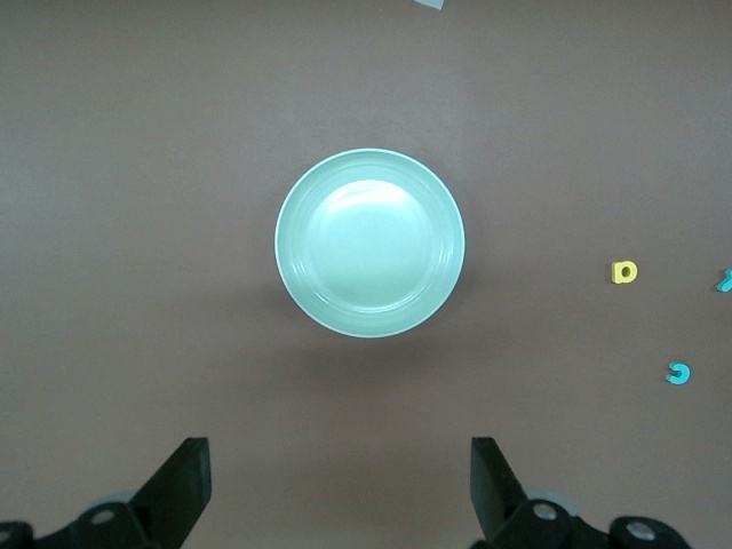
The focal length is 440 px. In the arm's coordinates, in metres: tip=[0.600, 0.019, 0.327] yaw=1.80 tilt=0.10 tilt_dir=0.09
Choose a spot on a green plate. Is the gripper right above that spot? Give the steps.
Green plate: pixel (370, 237)
Going straight down, the gripper lands at: (364, 281)
Gap right in the picture ≈ 0.008 m
Gap up in the picture ≈ 0.047 m
Picture right, in the arm's axes = (cos(yaw), sin(yaw)) = (cos(1.80), sin(1.80)) = (-0.227, 0.974)
Picture up, in the arm's axes = (-sin(yaw), cos(yaw)) = (-0.974, -0.227)
Move = gap right × picture right + gap up × picture up = 0.008 × (-0.227, 0.974) + 0.047 × (-0.974, -0.227) = (-0.048, -0.003) m
Target = tip + move = (0.600, 0.019) + (-0.048, -0.003) = (0.552, 0.016) m
Length of the move = √((-0.048)² + (-0.003)²) = 0.048 m
Lined up (within 0.02 m)? 0.048 ≥ 0.02, so no
